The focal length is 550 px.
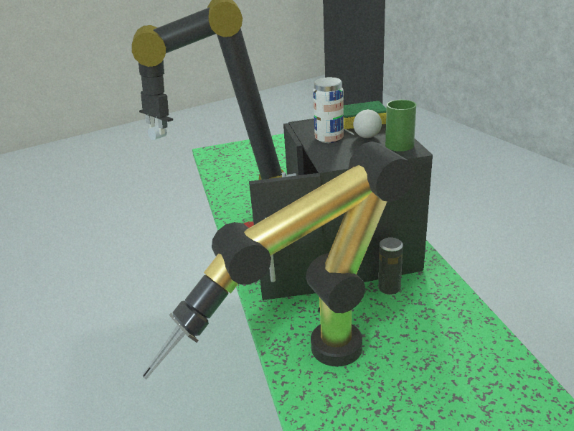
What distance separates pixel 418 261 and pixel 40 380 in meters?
1.62

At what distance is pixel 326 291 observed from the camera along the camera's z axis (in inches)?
40.46

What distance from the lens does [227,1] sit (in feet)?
4.29

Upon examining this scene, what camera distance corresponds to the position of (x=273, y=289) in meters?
1.30

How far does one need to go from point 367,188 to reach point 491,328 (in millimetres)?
471

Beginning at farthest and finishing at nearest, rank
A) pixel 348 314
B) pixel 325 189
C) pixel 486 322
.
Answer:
pixel 486 322
pixel 348 314
pixel 325 189

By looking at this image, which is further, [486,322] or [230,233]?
[486,322]

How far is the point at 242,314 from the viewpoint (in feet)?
7.96

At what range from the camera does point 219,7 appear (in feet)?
4.30

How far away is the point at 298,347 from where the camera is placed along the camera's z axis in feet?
3.87

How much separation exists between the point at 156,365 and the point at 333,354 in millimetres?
355

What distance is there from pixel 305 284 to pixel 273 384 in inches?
11.15

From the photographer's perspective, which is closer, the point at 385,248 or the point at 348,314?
the point at 348,314

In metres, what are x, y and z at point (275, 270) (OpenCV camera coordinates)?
(-0.027, 0.127, 1.275)

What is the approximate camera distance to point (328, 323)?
1.10 m

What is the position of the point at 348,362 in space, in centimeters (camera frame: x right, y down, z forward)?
(12.5, 29.9, 111.8)

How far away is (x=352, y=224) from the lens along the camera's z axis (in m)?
1.01

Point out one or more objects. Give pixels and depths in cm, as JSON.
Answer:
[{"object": "ball", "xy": [367, 123], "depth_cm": 127.2}, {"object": "jar", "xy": [328, 110], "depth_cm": 125.7}, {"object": "mug", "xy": [400, 125], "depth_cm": 121.0}, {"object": "can", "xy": [390, 266], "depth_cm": 125.7}]
